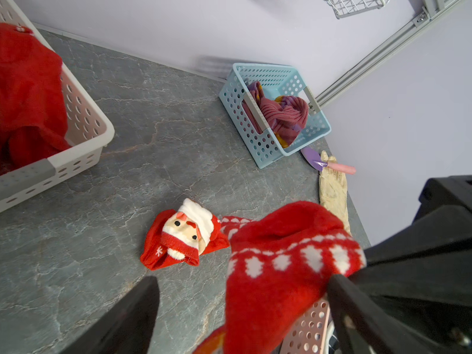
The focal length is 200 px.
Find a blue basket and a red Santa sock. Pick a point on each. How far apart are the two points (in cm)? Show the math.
Blue basket: at (281, 80), depth: about 60.8 cm
Red Santa sock: at (184, 235), depth: about 26.5 cm
Offset across the image: about 39.9 cm
Depth offset = 60.8 - 26.5 = 34.3 cm
Total distance = sqrt(offset across the image^2 + depth offset^2) = sqrt(39.9^2 + 34.3^2) = 52.6 cm
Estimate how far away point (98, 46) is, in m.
0.33
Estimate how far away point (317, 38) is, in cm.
52.8
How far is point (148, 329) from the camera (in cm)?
8.8
